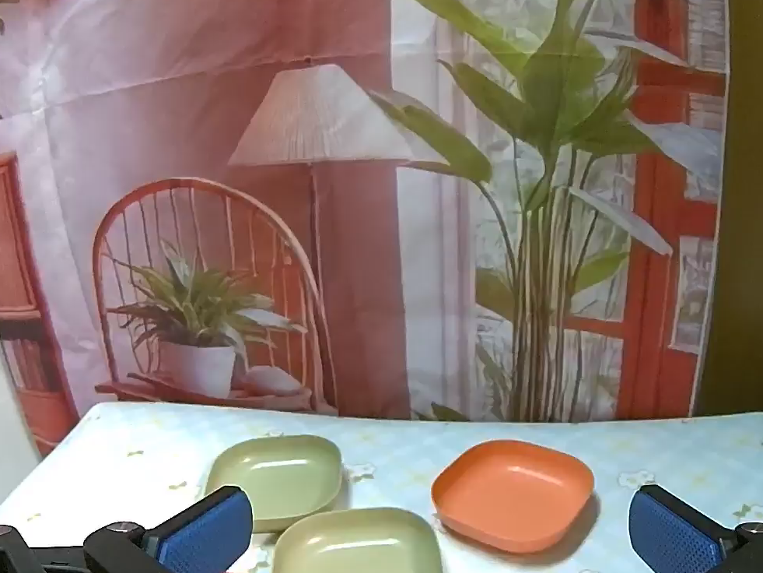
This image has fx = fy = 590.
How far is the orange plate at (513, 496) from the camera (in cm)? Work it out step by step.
Real size ≈ 13.9 cm
Edge pixels: (442, 471), (575, 515)
Size in the image = sqrt((575 - 442)^2 + (515 - 471)^2) = 140 px
Distance = focal length * real size / size in the image = 590 * 13.9 / 140 = 58.6 cm
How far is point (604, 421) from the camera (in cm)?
73.6
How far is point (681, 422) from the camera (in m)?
0.685
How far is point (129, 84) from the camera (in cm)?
65.1
